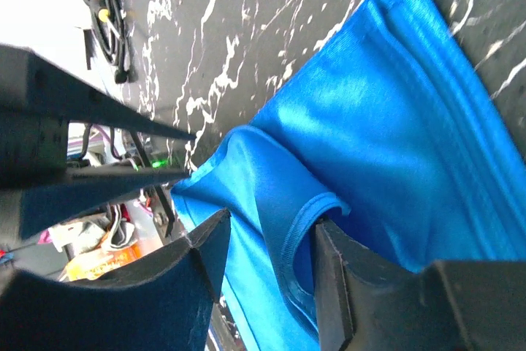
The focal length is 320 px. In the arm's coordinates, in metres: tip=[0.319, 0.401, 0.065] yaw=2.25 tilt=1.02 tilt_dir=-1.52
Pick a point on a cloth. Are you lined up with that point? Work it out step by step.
Cloth: pixel (375, 146)
Going straight down, the gripper lands at: (278, 212)
Gap right in the image ≈ 0.028 m
Gap up in the image ≈ 0.034 m
Image right, in the arm's axes = (cos(yaw), sin(yaw)) = (cos(2.25), sin(2.25)) = (-0.628, 0.778)
Image up, in the arm's axes = (-sin(yaw), cos(yaw)) = (-0.778, -0.628)
Move = gap right × image right + gap up × image up = 0.028 × (-0.628, 0.778) + 0.034 × (-0.778, -0.628) = (-0.044, 0.000) m
New position = tip + move = (0.319, 0.401) + (-0.044, 0.000) = (0.275, 0.401) m
Length of the move = √((-0.044)² + 0.000²) = 0.044 m
Lined up (within 0.02 m)? 0.044 ≥ 0.02, so no
